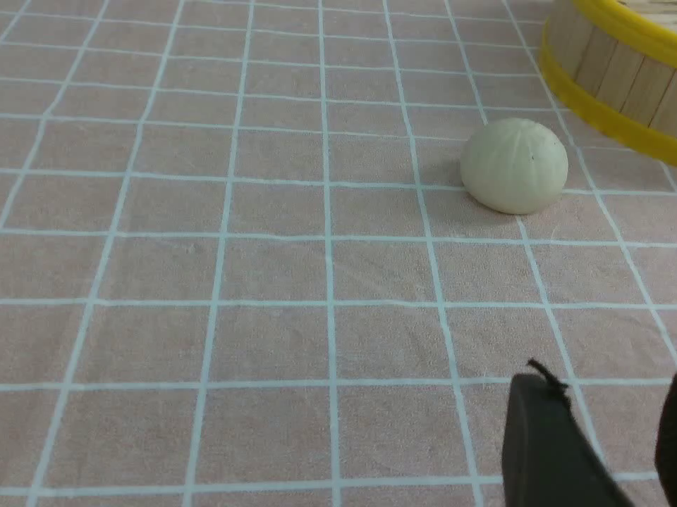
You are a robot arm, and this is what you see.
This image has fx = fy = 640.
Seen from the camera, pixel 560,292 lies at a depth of 279mm.
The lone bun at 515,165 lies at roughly 297mm from the camera.
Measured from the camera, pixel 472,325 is 262mm away.
